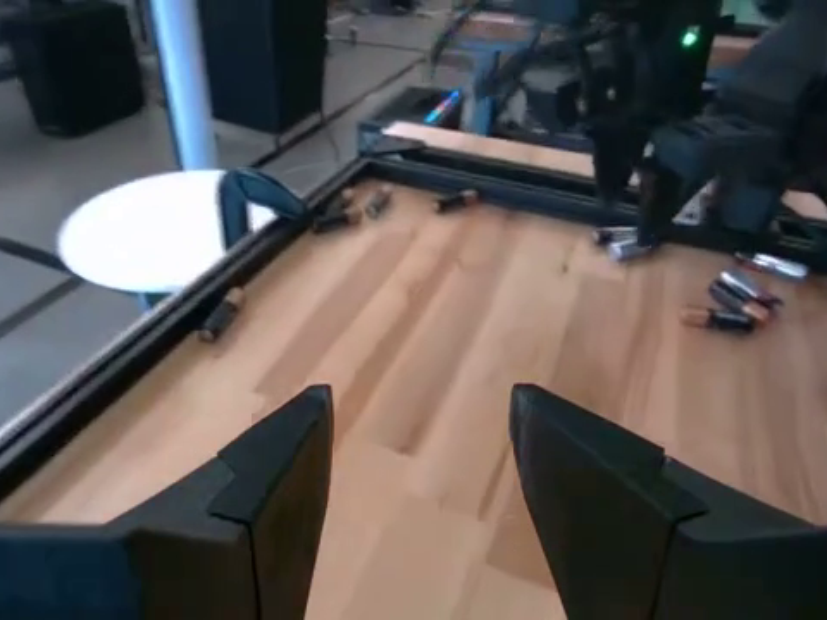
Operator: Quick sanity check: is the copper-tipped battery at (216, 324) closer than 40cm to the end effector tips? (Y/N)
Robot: Y
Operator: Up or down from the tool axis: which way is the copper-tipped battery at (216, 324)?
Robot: down
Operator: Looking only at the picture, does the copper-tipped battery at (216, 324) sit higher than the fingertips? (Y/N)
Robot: Y
